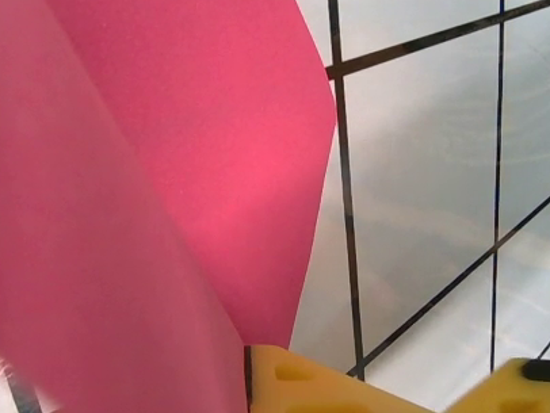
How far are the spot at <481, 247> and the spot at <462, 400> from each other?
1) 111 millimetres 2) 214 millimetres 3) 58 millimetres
1)
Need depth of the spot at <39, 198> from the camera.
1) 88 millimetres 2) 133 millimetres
1)
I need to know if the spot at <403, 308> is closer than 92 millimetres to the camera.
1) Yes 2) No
2)
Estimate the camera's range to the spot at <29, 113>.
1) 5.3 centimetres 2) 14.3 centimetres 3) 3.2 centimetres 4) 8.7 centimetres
4)
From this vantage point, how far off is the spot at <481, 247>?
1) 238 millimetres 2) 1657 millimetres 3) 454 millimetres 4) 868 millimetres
1)
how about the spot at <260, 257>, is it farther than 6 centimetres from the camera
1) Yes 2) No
1)
